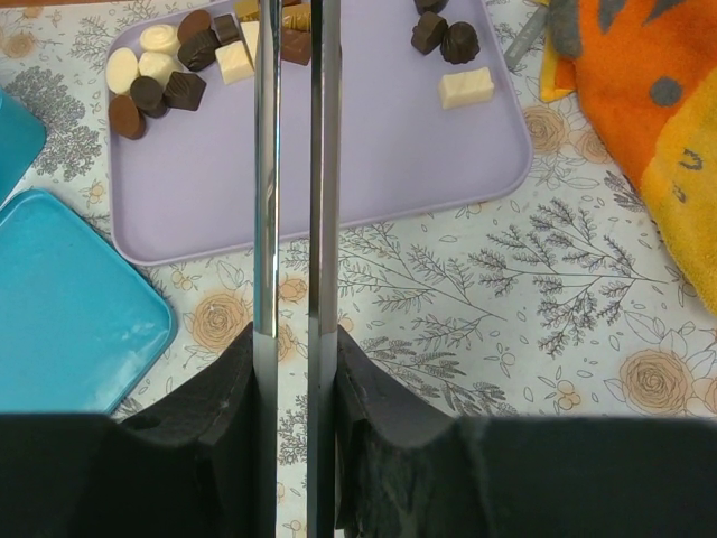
Q1. Which side of the frame, left or right, is free of the lid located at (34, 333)?
[A] left
[B] right
A1. B

Q2. To bring the lid to the middle of the view, should the image content be dragged right or left?
[A] right
[B] left
A2. A

